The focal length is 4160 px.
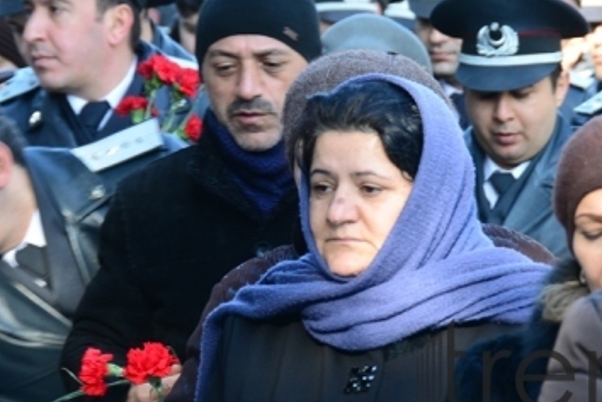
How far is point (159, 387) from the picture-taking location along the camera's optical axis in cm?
976

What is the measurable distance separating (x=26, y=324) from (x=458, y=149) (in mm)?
3246

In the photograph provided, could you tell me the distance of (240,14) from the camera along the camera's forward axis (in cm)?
1170

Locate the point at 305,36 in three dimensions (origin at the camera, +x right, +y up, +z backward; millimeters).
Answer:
(12, 468, -11864)

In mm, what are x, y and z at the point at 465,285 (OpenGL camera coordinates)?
(319, -163, -8071)

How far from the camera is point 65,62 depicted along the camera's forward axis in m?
14.1

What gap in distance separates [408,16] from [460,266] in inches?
563

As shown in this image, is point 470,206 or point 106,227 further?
point 106,227

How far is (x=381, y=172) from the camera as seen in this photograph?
26.9 ft

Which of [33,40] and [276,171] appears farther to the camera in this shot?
[33,40]

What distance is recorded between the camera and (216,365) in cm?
819

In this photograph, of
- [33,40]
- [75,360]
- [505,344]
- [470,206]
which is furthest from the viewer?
[33,40]

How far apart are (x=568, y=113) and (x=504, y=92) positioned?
3.99 metres

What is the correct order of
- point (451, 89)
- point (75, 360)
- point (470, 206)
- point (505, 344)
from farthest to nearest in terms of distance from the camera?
1. point (451, 89)
2. point (75, 360)
3. point (470, 206)
4. point (505, 344)

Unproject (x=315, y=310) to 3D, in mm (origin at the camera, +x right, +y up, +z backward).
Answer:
(28, -212, -8043)

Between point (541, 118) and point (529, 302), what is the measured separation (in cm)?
564

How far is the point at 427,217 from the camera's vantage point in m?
8.12

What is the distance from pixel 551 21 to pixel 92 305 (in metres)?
3.94

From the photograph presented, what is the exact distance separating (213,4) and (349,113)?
145 inches

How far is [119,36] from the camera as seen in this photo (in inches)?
567

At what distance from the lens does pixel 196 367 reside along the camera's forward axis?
30.5 ft

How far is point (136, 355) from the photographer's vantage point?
9.64 metres

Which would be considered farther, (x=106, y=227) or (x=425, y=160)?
(x=106, y=227)
